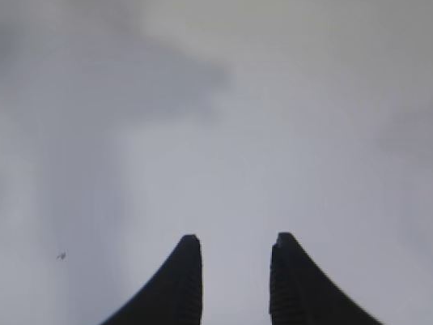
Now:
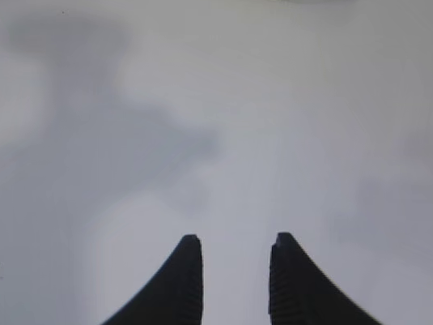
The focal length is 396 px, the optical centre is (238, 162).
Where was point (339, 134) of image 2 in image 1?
[363, 104]
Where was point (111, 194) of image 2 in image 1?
[152, 185]
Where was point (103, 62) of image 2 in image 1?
[129, 61]
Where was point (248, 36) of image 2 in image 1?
[266, 15]
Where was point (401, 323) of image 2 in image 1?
[427, 278]
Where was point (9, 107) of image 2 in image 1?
[52, 115]
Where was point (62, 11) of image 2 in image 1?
[85, 15]
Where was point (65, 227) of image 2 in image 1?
[116, 218]
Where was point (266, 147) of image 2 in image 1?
[291, 126]
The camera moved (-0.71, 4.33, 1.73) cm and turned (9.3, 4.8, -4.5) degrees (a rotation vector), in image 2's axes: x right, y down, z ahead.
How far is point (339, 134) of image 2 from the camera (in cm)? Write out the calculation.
Match in image 1: (363, 104)
Lens distortion: small
Corrected for the turn = (363, 104) rotated by (-9.3, -4.8, 4.5) degrees = (328, 178)
Shift in y = 178 − 134 = 44 px
Pixels from centre = 178 − 162 = 16 px
Depth = (focal length × move down − pixels from centre × move ahead) ÷ shift = (396 × 4.33 − 16 × 1.73) ÷ 44 = (1714.68 − 27.68) ÷ 44 = 1687 ÷ 44 = 38.3 cm
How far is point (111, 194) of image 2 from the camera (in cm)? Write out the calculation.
Match in image 1: (152, 185)
Lens distortion: small
Corrected for the turn = (152, 185) rotated by (-9.3, -4.8, 4.5) degrees = (110, 243)
Shift in y = 243 − 194 = 49 px
Pixels from centre = 243 − 162 = 81 px
Depth = (focal length × move down − pixels from centre × move ahead) ÷ shift = (396 × 4.33 − 81 × 1.73) ÷ 49 = (1714.68 − 140.13) ÷ 49 = 1574.55 ÷ 49 = 32.1 cm
